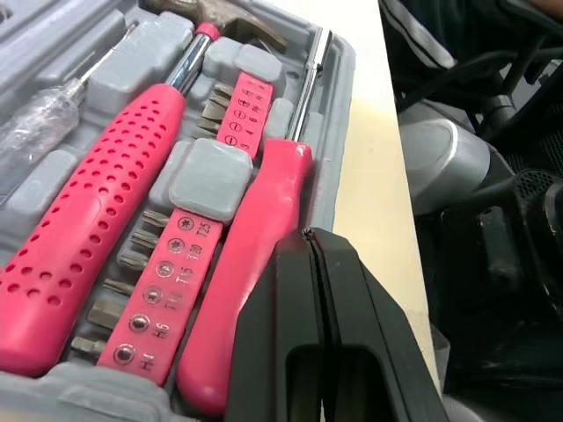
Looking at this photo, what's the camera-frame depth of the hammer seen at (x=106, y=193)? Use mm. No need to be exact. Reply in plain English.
The depth is 104 mm.
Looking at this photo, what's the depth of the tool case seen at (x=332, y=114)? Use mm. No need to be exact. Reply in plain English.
The depth is 152 mm.
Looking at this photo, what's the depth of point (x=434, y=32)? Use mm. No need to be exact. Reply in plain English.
The depth is 689 mm.
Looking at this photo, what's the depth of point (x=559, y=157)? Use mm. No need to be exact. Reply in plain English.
The depth is 500 mm.
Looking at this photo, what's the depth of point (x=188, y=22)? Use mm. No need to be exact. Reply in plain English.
The depth is 160 mm.
